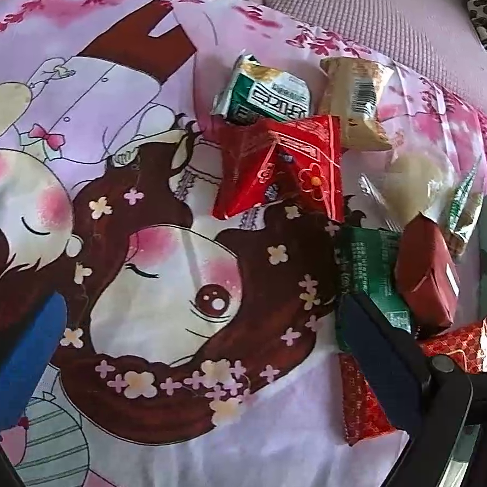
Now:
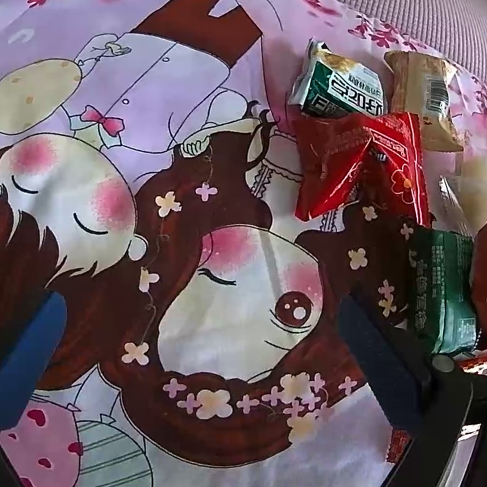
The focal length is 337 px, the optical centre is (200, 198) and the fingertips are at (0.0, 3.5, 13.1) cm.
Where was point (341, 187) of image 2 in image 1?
[253, 187]
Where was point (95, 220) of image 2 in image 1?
[39, 222]
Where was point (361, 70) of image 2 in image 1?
[286, 78]
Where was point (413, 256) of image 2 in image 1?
[337, 253]
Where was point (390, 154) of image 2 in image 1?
[297, 155]
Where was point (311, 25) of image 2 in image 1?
[247, 38]
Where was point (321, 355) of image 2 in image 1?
[241, 344]
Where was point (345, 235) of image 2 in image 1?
[265, 232]
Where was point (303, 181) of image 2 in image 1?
[222, 184]
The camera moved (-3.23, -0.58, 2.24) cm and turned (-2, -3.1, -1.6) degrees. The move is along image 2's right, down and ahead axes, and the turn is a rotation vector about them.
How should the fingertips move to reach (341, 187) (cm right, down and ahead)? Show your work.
Same point in image 1: (253, 187)
Lens distortion: too large to triangulate
Depth by eye ≈ 16.2 cm
Right of the camera ≈ 7.2 cm
Down from the camera ≈ -0.6 cm
From the fingertips = (right, down, depth) - fingertips = (7.2, -0.6, 16.2) - (0.0, 3.5, 13.1) = (7.2, -4.1, 3.1) cm
Between the fingers? no
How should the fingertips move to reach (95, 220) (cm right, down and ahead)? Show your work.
Same point in image 1: (39, 222)
Lens distortion: too large to triangulate
Depth by eye ≈ 16.9 cm
Right of the camera ≈ -5.4 cm
Down from the camera ≈ 1.2 cm
From the fingertips = (right, down, depth) - fingertips = (-5.4, 1.2, 16.9) - (0.0, 3.5, 13.1) = (-5.4, -2.3, 3.8) cm
Between the fingers? no
